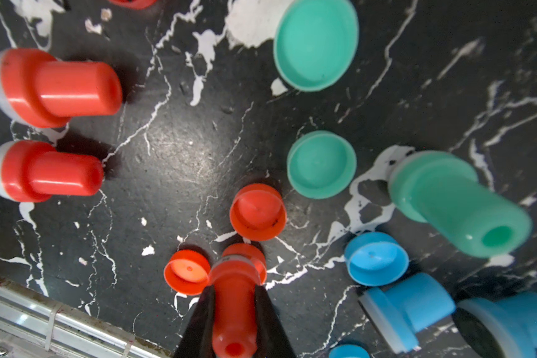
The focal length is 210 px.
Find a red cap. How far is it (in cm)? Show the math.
Position in the image: (257, 211)
Edges: (252, 240), (266, 184)
Size in the image = sqrt((266 - 252)**2 + (240 - 184)**2) = 58 px
Actual size ~ 2.8 cm
Depth = focal length * actual size / size in the image = 210 * 2.8 / 58 = 10.1 cm
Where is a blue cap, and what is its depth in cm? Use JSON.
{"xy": [377, 261], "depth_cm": 10.7}
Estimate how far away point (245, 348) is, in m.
0.075
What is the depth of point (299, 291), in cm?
12.4
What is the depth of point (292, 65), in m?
0.076
